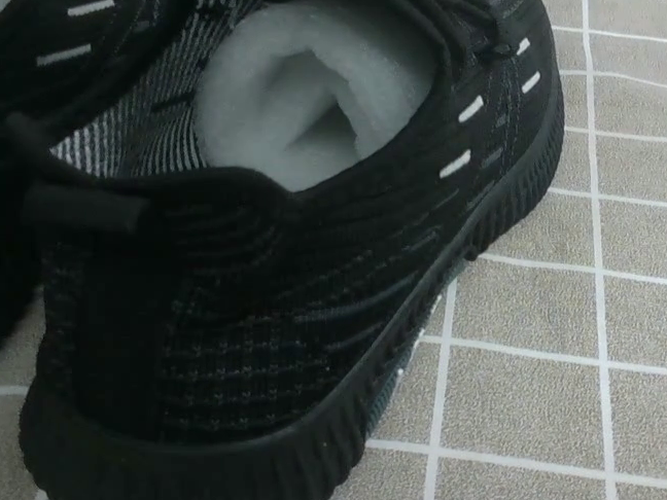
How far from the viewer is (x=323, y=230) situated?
204mm

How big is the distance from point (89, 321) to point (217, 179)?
4.4cm

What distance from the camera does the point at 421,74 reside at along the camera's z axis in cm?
24.2

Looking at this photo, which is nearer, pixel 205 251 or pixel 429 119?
pixel 205 251

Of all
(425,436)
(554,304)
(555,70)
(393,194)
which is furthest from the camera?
(555,70)

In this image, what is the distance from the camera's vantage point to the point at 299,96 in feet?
0.87

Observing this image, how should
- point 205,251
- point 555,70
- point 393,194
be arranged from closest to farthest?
1. point 205,251
2. point 393,194
3. point 555,70

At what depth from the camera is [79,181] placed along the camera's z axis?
0.589 ft

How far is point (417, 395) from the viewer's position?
0.26 m

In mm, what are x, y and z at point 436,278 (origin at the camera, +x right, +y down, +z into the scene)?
(29, 8, 259)

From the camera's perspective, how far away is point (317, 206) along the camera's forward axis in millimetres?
199

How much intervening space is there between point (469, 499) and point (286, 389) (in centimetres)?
6.4

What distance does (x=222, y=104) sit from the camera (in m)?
0.26

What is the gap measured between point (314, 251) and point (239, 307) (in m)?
0.02

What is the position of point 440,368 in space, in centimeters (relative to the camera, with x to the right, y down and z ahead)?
(3.1, 3.5, 27.1)

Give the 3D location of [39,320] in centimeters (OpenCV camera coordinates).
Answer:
(-8.5, 2.1, 28.2)

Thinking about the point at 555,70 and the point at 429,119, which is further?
the point at 555,70

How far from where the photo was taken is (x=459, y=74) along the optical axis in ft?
0.81

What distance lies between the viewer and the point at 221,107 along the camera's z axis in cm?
25.8

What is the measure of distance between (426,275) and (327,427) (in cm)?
5.1

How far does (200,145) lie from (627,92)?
200 millimetres

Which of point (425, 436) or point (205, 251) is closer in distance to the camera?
point (205, 251)

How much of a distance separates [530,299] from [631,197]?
2.73 inches
